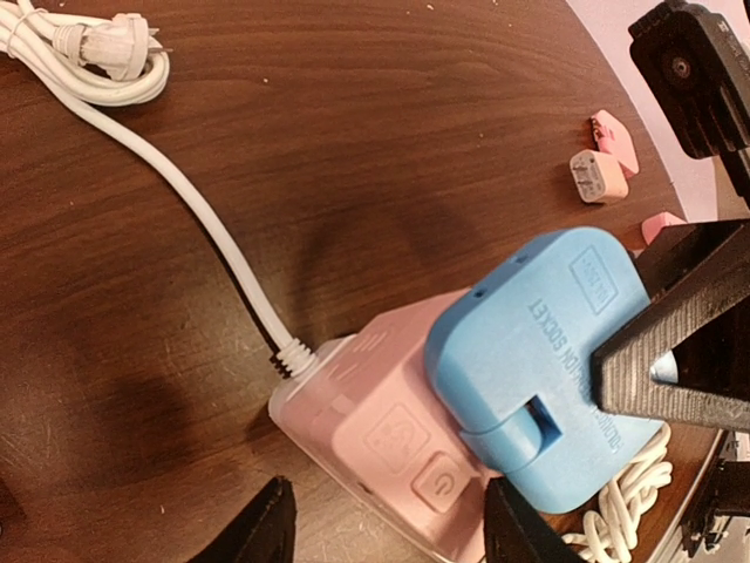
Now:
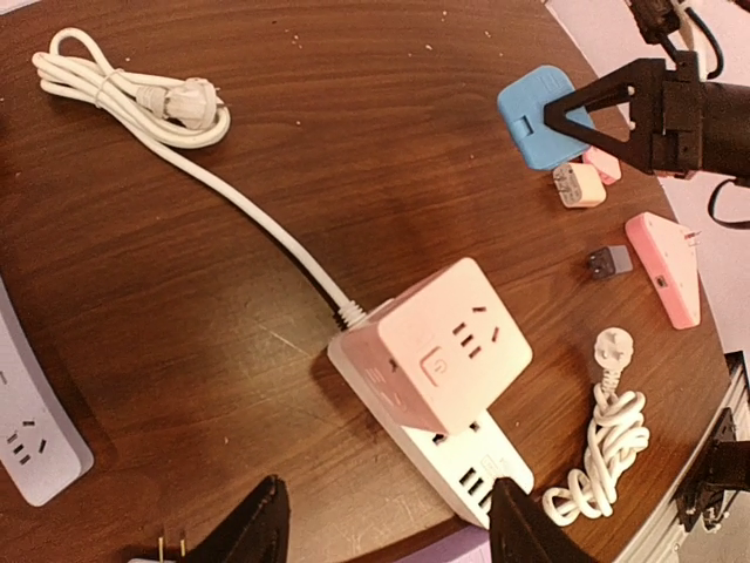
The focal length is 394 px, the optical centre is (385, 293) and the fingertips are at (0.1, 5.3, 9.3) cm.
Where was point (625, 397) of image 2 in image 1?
[650, 429]
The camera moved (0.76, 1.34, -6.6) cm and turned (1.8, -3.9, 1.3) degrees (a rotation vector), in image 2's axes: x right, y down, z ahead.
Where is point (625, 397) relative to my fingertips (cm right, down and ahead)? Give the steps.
Same point in image 1: (650, 429)
Lens distortion: too large to triangulate
Depth ≈ 27.5 cm
Right of the camera ≈ 19.7 cm
Down from the camera ≈ 8.5 cm
From the fingertips = (right, down, depth) - fingertips = (19.7, 8.5, 27.5) - (0.1, 5.3, 9.3) = (19.6, 3.2, 18.2) cm
Would closing now pinch that exact spot? no
